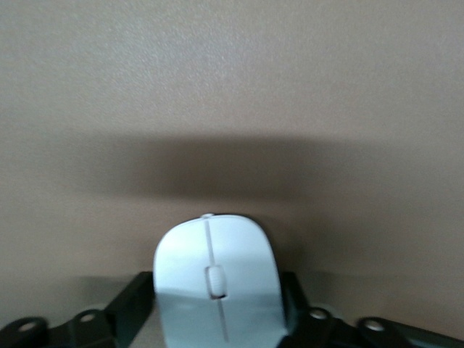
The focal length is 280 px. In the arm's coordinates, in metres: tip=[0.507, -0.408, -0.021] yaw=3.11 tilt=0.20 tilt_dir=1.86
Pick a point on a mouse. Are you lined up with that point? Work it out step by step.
Mouse: at (216, 283)
Going straight down, the gripper lands at: (216, 283)
Error right in the picture ≈ 0.000 m
Error up in the picture ≈ 0.022 m
Picture right, in the arm's axes = (cos(yaw), sin(yaw)) = (cos(3.11), sin(3.11)) = (-1.000, 0.032)
Picture up, in the arm's axes = (-sin(yaw), cos(yaw)) = (-0.032, -1.000)
Move = error right × picture right + error up × picture up = 0.000 × (-1.000, 0.032) + 0.022 × (-0.032, -1.000) = (-0.001, -0.022) m
New position = tip + move = (0.507, -0.408) + (-0.001, -0.022) = (0.506, -0.430) m
Distance to move = √((-0.001)² + (-0.022)²) = 0.022 m
Lined up (within 0.02 m)? 0.022 ≥ 0.02, so no
